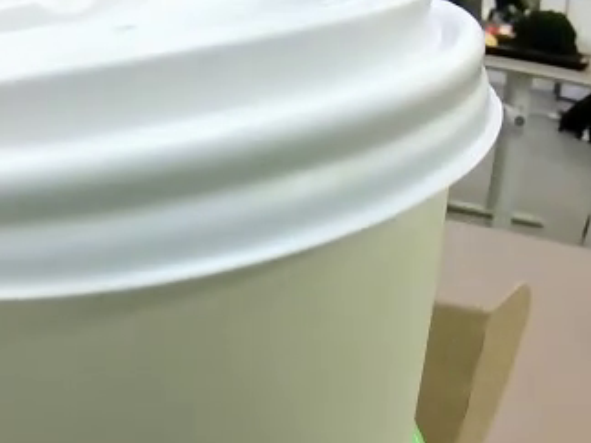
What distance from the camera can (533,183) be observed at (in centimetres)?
338.7

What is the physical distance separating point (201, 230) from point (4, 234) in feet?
0.053

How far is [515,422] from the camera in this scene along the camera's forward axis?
0.466 metres

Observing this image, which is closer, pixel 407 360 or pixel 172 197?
pixel 172 197

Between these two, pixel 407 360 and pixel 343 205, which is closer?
pixel 343 205

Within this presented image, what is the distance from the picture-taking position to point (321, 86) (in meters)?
0.057

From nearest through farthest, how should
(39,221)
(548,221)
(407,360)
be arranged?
(39,221) → (407,360) → (548,221)

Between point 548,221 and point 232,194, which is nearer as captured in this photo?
point 232,194

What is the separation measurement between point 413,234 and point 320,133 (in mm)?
20

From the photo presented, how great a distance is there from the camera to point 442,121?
6.5 centimetres

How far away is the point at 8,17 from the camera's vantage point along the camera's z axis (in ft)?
0.240

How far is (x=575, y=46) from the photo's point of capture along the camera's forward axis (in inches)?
74.12

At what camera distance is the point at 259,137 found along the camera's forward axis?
52mm

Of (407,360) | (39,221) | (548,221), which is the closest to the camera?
(39,221)

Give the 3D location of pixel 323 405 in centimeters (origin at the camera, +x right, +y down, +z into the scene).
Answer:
(0.3, 2.0, 7.0)

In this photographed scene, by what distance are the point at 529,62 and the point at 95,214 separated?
200.1 cm

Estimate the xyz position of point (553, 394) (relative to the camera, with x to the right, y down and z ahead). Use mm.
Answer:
(212, 136, 498)

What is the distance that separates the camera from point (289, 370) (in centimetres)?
6.5

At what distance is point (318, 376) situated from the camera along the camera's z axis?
6.8 cm

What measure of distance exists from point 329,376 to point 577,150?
4.381 m

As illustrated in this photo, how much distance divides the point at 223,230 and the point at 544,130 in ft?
15.582

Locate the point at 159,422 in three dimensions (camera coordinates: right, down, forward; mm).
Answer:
(-13, 20, 63)
